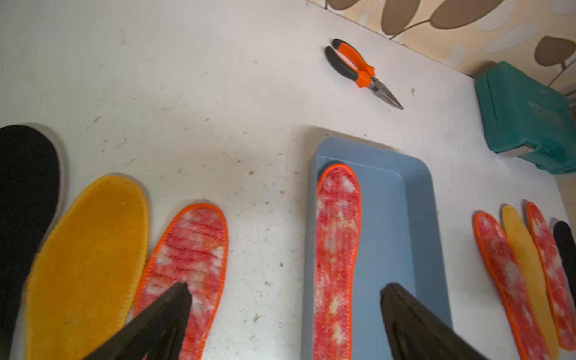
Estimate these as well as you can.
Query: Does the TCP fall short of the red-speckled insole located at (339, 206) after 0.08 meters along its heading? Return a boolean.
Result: True
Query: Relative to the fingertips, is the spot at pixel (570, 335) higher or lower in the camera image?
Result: Lower.
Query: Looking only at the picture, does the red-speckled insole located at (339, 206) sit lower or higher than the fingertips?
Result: Higher.
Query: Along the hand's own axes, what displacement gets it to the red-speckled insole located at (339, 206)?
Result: 0.068 meters right, 0.062 meters down, 0.158 meters forward.
